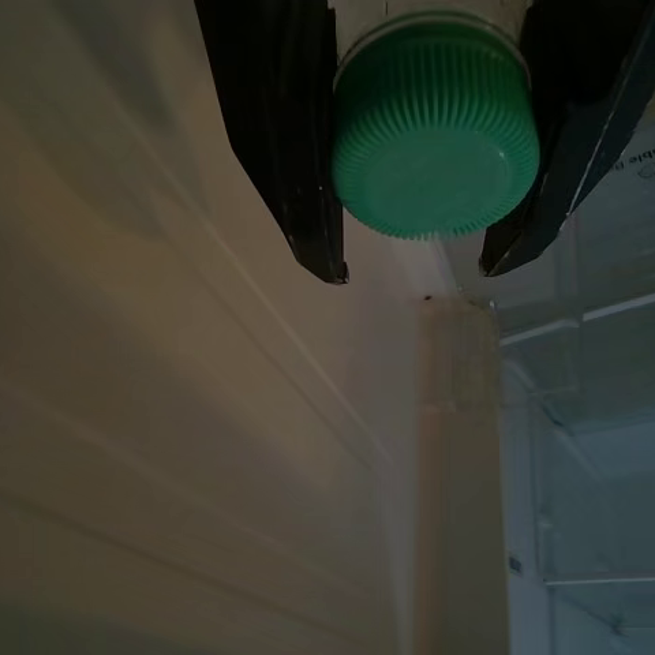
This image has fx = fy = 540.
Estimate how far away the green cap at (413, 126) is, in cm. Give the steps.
True size: about 2.6 cm
Edges: (335, 126), (534, 126)
Size in the image = 534 - 335 = 199 px
Depth = focal length * true size / size in the image = 540 * 2.6 / 199 = 7.1 cm
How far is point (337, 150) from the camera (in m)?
0.073
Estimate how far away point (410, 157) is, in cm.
7.1
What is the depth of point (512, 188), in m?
0.074
